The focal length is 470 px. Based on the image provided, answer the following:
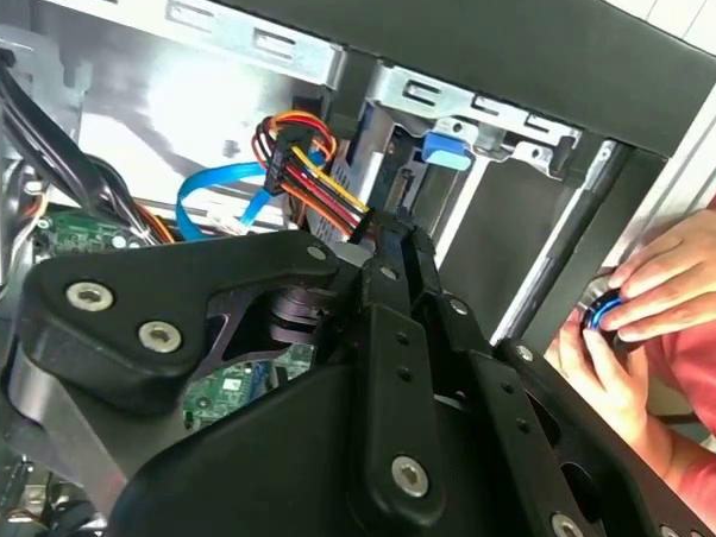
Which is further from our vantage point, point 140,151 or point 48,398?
point 140,151

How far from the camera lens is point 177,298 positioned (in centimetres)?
7.8

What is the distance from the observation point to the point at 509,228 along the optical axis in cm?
24.3

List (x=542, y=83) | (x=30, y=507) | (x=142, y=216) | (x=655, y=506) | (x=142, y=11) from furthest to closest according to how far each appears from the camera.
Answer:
(x=30, y=507), (x=142, y=216), (x=542, y=83), (x=142, y=11), (x=655, y=506)

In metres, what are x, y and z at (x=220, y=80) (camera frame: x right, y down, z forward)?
(-0.083, -0.114, 0.286)

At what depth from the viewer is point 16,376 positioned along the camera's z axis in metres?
0.069

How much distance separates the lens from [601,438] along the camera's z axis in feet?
0.313

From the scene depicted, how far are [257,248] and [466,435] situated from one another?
0.056 m

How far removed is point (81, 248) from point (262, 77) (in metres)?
0.160

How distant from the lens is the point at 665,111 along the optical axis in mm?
166

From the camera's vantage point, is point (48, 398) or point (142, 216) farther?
point (142, 216)

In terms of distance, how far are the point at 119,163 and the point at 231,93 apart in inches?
3.30

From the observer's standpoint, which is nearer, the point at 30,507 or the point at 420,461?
the point at 420,461

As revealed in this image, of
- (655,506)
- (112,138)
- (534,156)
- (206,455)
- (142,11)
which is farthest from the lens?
(112,138)

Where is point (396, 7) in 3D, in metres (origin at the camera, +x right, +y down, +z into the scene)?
(0.011, -0.072, 0.129)

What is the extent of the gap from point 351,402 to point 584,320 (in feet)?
1.407

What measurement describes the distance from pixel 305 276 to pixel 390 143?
0.309 ft

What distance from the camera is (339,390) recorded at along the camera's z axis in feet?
0.269

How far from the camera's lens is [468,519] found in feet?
0.221

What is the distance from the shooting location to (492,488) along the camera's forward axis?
0.243 ft

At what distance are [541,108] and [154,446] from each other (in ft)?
0.486

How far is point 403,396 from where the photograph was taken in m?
0.076

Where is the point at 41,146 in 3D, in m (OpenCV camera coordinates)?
(-0.113, -0.043, 0.167)
